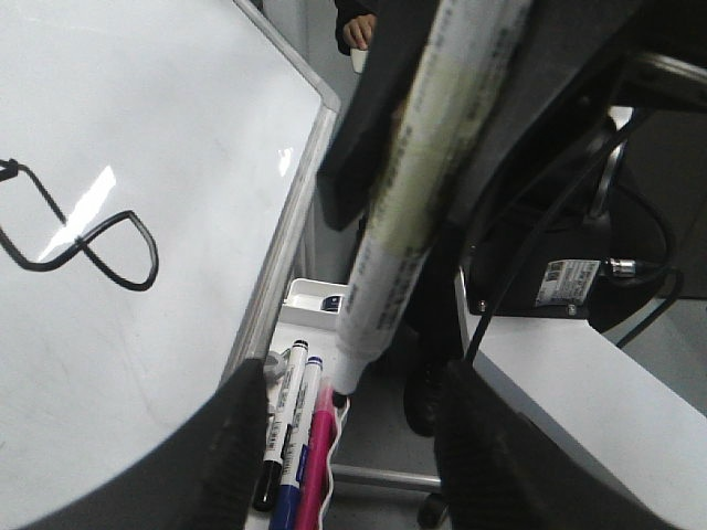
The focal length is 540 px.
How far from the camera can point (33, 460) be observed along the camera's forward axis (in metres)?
0.188

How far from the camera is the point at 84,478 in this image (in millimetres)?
199

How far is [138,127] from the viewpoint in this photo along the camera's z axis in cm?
30.1

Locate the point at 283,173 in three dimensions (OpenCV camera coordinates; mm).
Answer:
(-52, -50, 396)

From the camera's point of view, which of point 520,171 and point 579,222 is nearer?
point 520,171

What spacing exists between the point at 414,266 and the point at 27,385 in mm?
163

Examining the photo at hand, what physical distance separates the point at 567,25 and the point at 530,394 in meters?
0.364

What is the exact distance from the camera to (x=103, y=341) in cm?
22.9

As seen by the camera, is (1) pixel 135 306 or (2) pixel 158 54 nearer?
(1) pixel 135 306

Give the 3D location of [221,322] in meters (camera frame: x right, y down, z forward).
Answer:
(-0.069, 0.042, 0.284)

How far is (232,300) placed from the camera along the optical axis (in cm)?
29.8

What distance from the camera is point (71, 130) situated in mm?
264

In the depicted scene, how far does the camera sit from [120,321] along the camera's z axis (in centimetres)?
23.9

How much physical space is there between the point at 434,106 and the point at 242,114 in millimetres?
313

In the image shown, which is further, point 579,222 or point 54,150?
point 579,222

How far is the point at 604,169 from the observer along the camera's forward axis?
0.348m

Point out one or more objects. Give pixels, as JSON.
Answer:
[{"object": "tray", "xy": [315, 301]}]

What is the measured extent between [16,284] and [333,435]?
0.909ft
